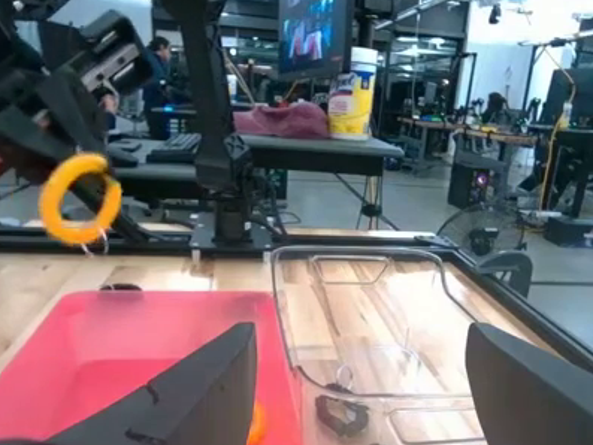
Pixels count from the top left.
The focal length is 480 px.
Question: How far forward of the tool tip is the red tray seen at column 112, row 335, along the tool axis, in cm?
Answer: Still 29.5 centimetres.

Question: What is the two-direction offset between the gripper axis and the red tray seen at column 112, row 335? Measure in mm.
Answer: Go 201 millimetres left and 164 millimetres down.

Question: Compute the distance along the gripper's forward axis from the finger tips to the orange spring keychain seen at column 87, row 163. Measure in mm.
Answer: 196 millimetres forward.

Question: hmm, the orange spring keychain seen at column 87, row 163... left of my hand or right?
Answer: Left!

